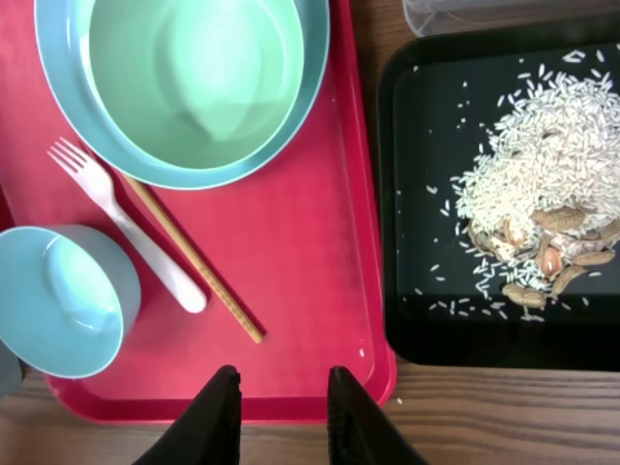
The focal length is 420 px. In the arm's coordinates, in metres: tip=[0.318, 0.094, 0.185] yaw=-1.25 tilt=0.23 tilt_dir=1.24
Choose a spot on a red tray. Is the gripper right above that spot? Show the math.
Red tray: pixel (313, 233)
Going straight down, the gripper lands at: (338, 201)
Offset right in the image: about -0.016 m
Offset up in the image: about -0.023 m
Image right, in the arm's axes = (cos(yaw), sin(yaw)) = (cos(-1.25), sin(-1.25)) = (0.315, -0.949)
Image up, in the arm's axes = (-sin(yaw), cos(yaw)) = (0.949, 0.315)
Move = offset right * image right + offset up * image up = -0.016 * (0.315, -0.949) + (-0.023) * (0.949, 0.315) = (-0.027, 0.008) m
Goal = tip + move = (0.318, 0.094) + (-0.027, 0.008) = (0.291, 0.102) m
Length of the move = sqrt((-0.027)^2 + 0.008^2) = 0.028 m
Lined up (within 0.02 m)? 0.028 >= 0.02, so no
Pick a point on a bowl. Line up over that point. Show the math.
Bowl: pixel (54, 297)
Going straight down, the gripper lands at: (338, 201)
Offset right in the image: about -0.232 m
Offset up in the image: about -0.093 m
Image right, in the arm's axes = (cos(yaw), sin(yaw)) = (cos(-1.25), sin(-1.25)) = (0.315, -0.949)
Image up, in the arm's axes = (-sin(yaw), cos(yaw)) = (0.949, 0.315)
Move = offset right * image right + offset up * image up = -0.232 * (0.315, -0.949) + (-0.093) * (0.949, 0.315) = (-0.161, 0.191) m
Goal = tip + move = (0.318, 0.094) + (-0.161, 0.191) = (0.157, 0.285) m
Length of the move = sqrt((-0.161)^2 + 0.191^2) = 0.250 m
Lined up to begin with (within 0.02 m)? 0.250 >= 0.02, so no
